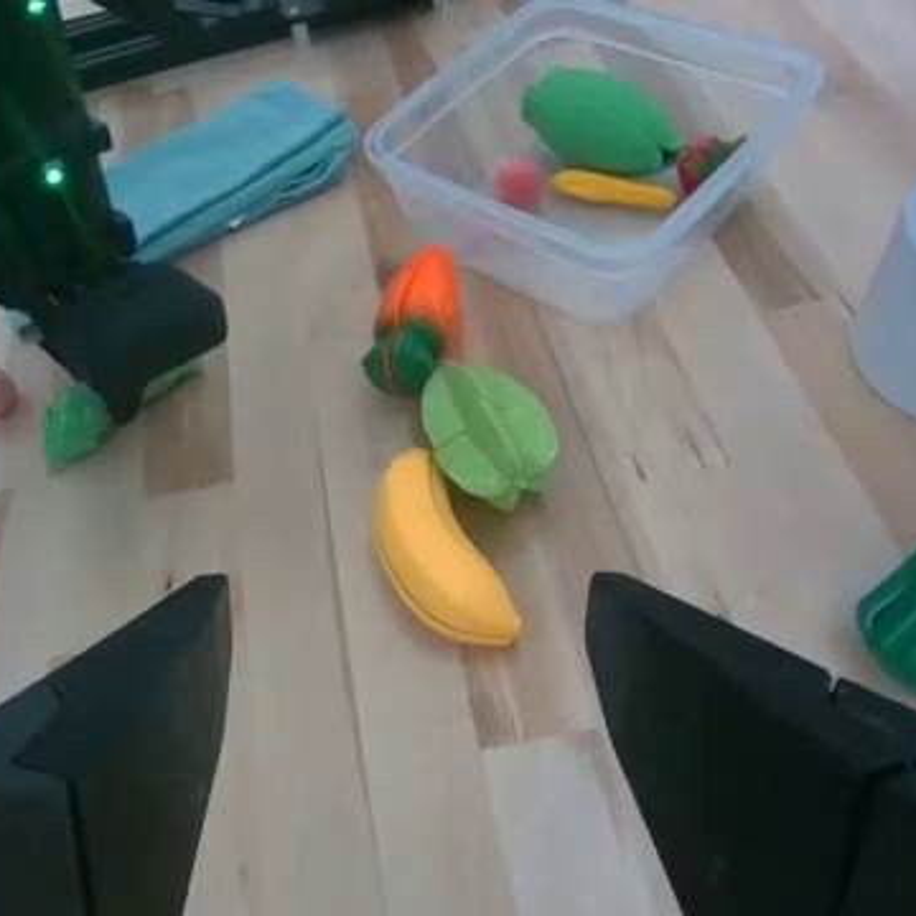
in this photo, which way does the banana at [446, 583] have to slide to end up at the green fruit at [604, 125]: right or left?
Right.
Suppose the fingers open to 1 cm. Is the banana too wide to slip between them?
Yep.
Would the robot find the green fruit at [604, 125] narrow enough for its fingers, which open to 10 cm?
Yep.
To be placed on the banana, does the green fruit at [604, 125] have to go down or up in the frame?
Down.
